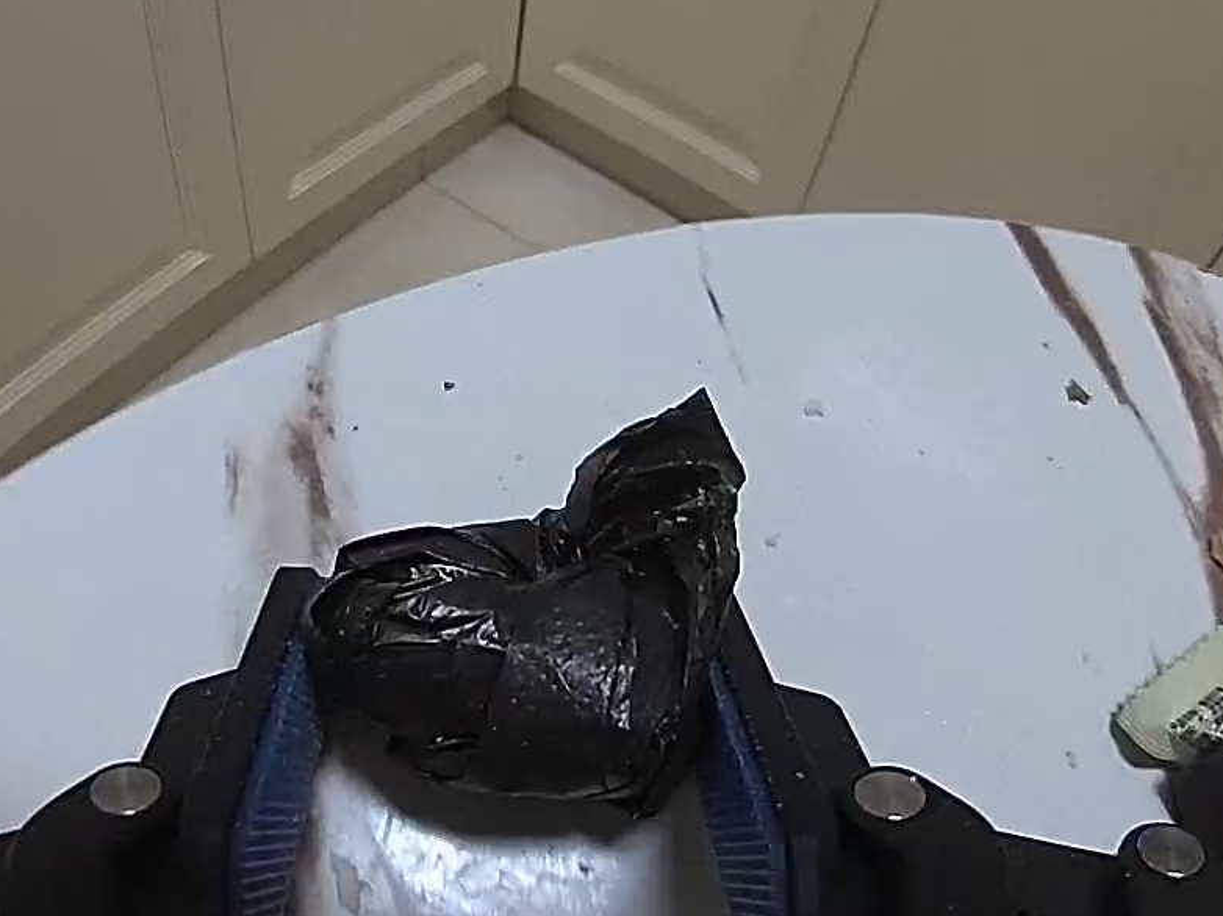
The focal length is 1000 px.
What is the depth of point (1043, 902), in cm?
6.5
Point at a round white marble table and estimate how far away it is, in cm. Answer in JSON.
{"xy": [889, 455], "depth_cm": 13.3}
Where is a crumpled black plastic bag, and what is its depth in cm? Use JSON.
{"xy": [541, 646], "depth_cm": 9.6}
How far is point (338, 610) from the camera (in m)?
0.102
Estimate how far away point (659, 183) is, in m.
1.049
